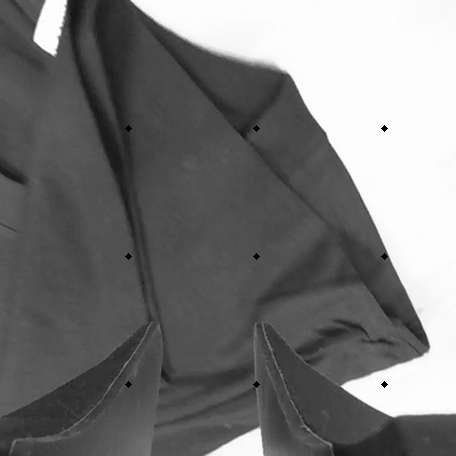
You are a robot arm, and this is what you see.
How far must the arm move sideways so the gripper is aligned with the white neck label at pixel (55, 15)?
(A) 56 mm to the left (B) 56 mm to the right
A

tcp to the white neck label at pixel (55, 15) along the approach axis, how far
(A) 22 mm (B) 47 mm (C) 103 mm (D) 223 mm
C

